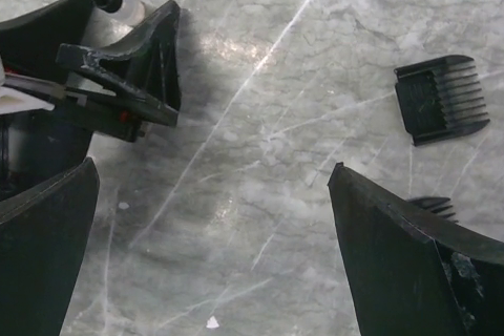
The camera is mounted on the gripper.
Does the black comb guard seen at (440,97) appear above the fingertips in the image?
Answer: yes
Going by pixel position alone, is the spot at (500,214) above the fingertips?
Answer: no
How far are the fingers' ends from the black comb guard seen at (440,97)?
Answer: 6.6 inches
